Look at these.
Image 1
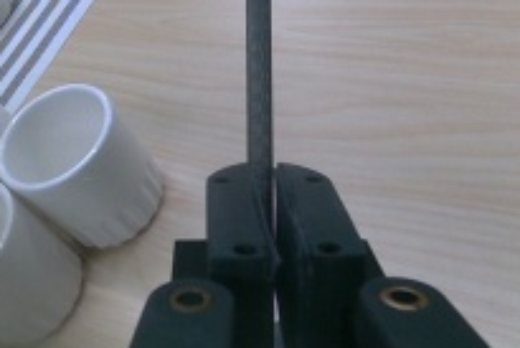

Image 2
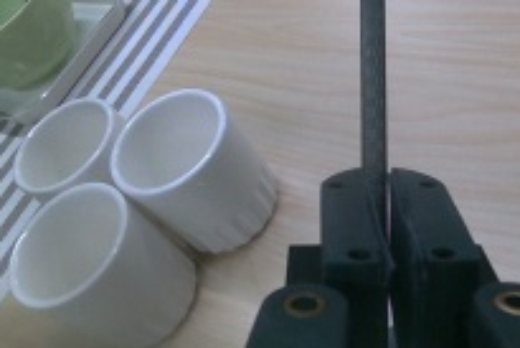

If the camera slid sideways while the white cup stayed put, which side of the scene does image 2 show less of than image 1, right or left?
right
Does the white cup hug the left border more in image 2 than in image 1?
no
